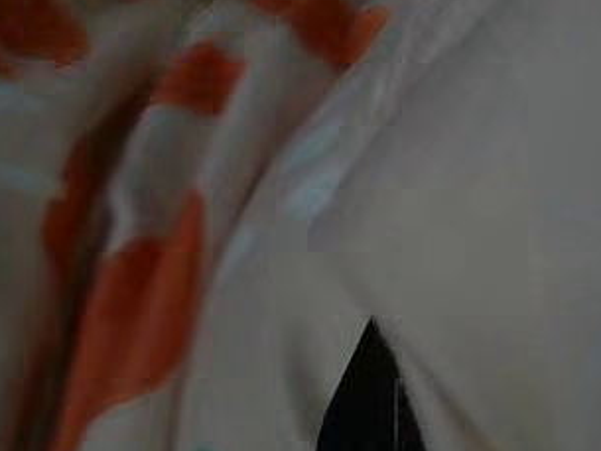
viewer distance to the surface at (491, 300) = 63 millimetres
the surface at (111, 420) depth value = 135 millimetres
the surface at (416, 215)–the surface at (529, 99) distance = 14 millimetres
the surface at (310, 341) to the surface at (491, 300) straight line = 48 millimetres
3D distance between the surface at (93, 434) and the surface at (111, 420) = 3 millimetres
